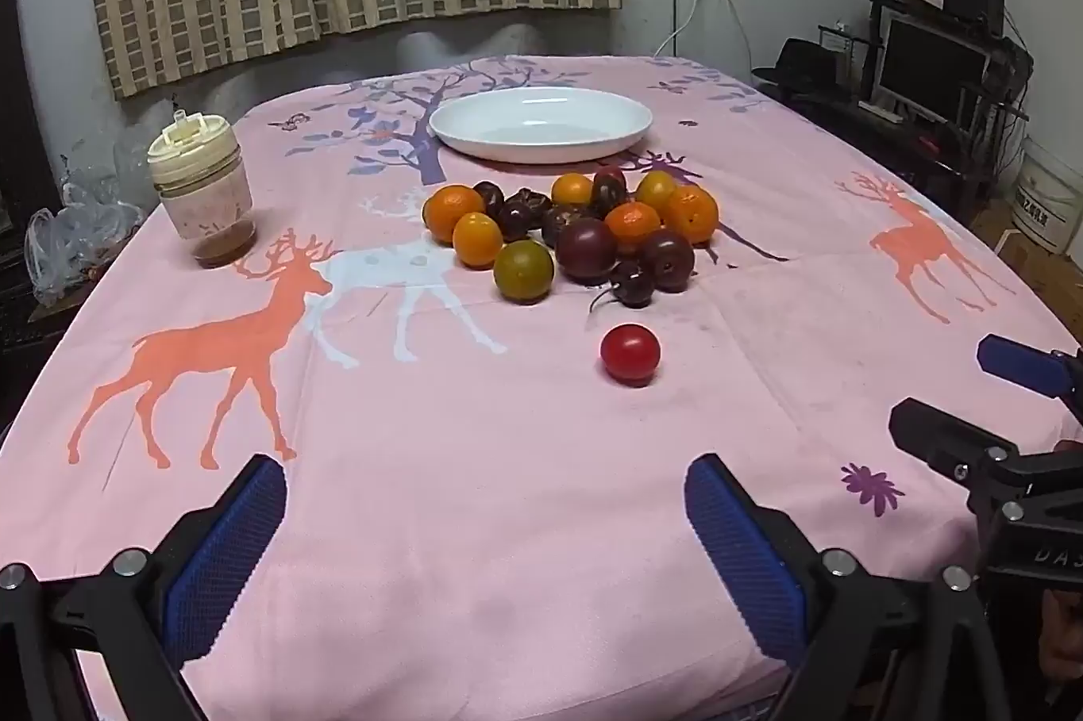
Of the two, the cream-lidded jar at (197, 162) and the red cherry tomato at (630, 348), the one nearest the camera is the red cherry tomato.
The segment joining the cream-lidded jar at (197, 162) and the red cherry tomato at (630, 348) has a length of 0.341 metres.
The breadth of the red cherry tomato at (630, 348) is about 0.031 metres.
